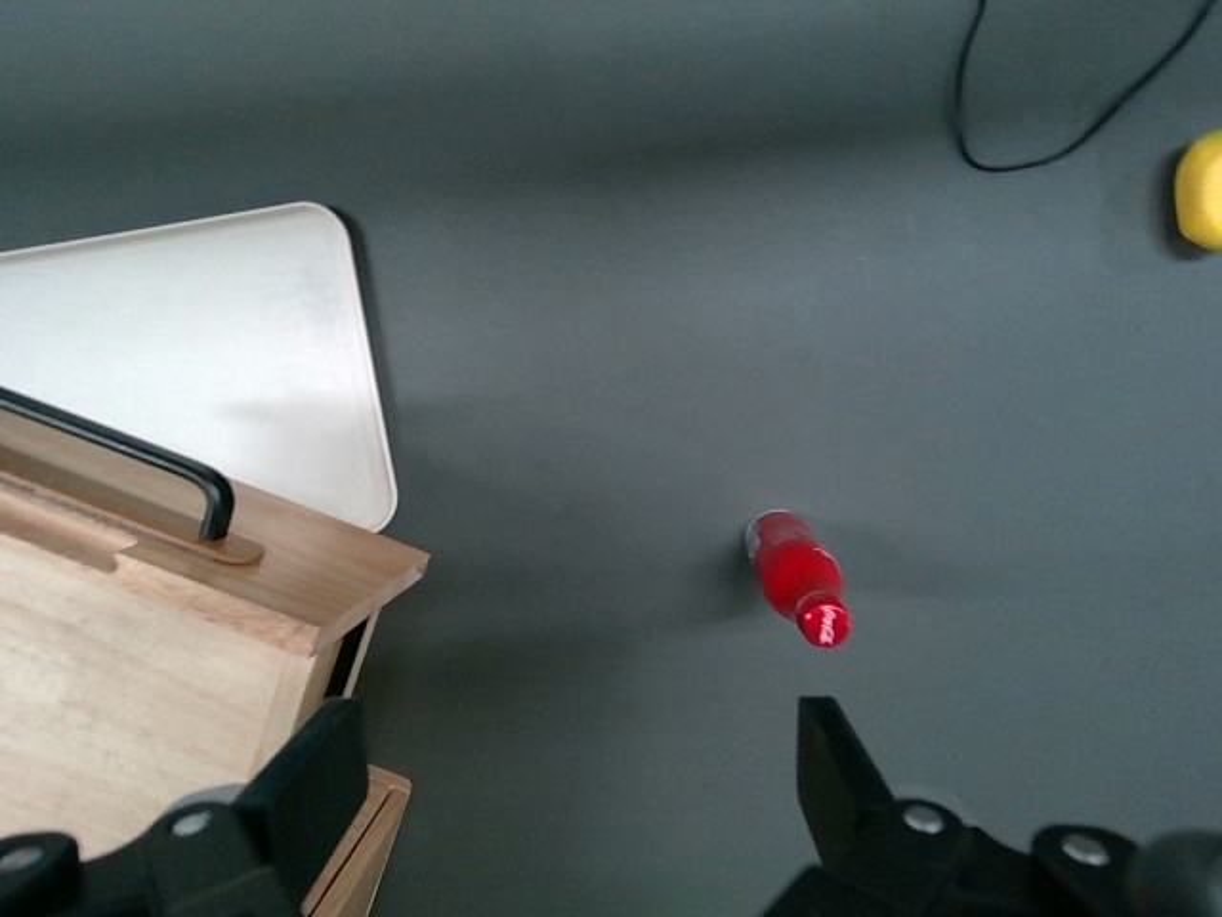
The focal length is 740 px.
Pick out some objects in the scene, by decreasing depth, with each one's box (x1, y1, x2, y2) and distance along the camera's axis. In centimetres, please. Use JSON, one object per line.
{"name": "white tray", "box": [0, 203, 397, 531], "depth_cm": 59.6}
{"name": "red bottle", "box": [745, 510, 852, 648], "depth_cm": 44.8}
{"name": "wooden box", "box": [0, 411, 428, 858], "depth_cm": 23.7}

